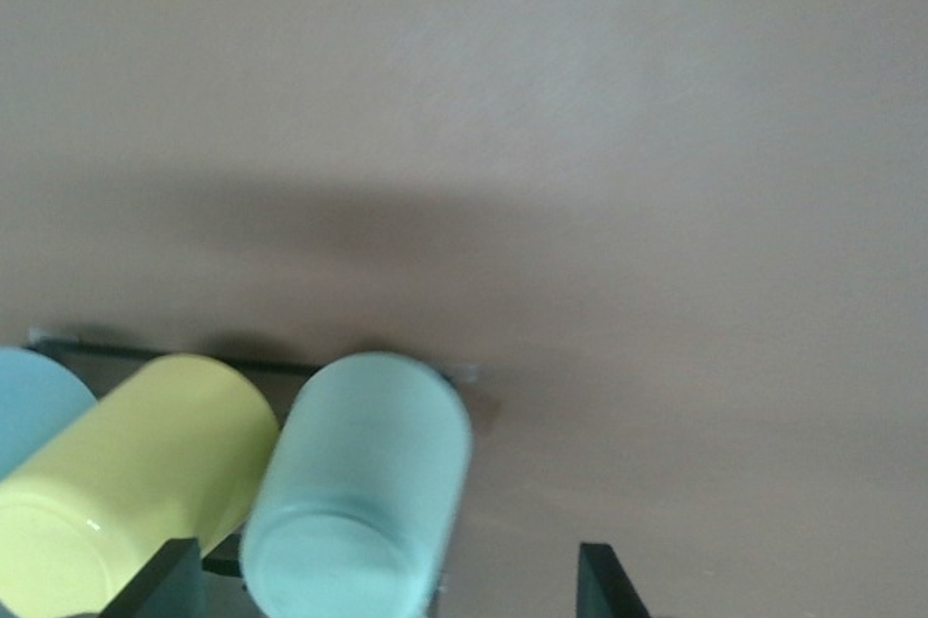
<question>Find the left/right offset of the yellow cup relative to the tips of the gripper. (Unit: cm)</question>
<answer>Left by 7.9 centimetres</answer>
<question>Is the yellow cup higher or lower than the gripper's aim point in the wrist camera, and by what distance (cm)?</question>
<answer>Up by 1.0 centimetres</answer>
<question>Would moving the gripper 7 centimetres in its pointing direction leave it still before the yellow cup? (yes/no)</question>
<answer>No</answer>
